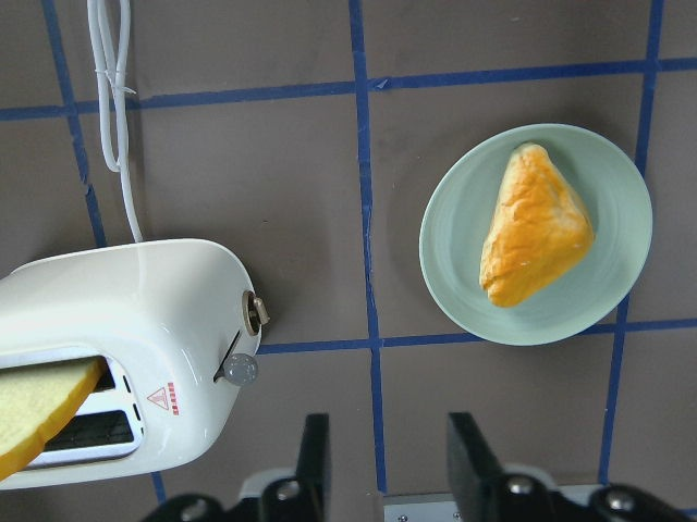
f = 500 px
Prompt: Could you check which is nearer to the camera, the surface at x=56, y=506 or the surface at x=174, y=334?
Response: the surface at x=174, y=334

Prompt: Could you check which is nearer to the camera, the surface at x=211, y=473 or the surface at x=356, y=59?
Response: the surface at x=356, y=59

Prompt: Could you check which is nearer to the camera, the surface at x=334, y=288 or the surface at x=136, y=500?
Response: the surface at x=334, y=288

Prompt: I want to know how far the surface at x=478, y=390 is from the camera. A rough figure will do.
Response: 0.51 m

Prompt: How far apart are the surface at x=211, y=473 and the surface at x=174, y=334 in real space, point to point? A rough figure will do.
Response: 0.29 m

Prompt: The surface at x=56, y=506 and the surface at x=334, y=288: distance? A rough figure will do.
Response: 0.41 m

